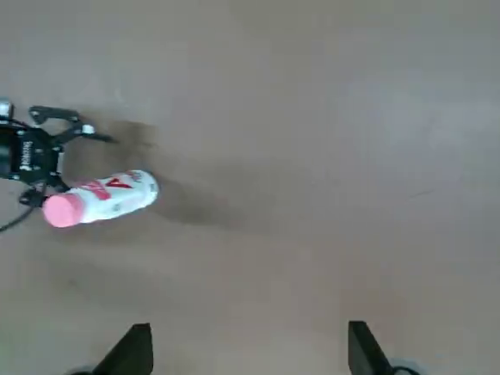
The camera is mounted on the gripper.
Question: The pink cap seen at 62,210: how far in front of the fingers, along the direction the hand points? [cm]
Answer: 22.5 cm

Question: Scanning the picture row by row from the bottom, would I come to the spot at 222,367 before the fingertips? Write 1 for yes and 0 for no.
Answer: 1

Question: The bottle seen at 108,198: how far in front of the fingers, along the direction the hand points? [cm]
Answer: 28.0 cm

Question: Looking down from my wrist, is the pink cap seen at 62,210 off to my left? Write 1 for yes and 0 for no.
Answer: 1

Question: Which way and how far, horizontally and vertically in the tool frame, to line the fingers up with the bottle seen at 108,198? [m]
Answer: 0.203 m left, then 0.035 m up

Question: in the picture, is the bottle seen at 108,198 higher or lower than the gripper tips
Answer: higher

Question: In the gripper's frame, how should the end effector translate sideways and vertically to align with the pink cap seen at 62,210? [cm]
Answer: 23.0 cm left, then 2.6 cm up

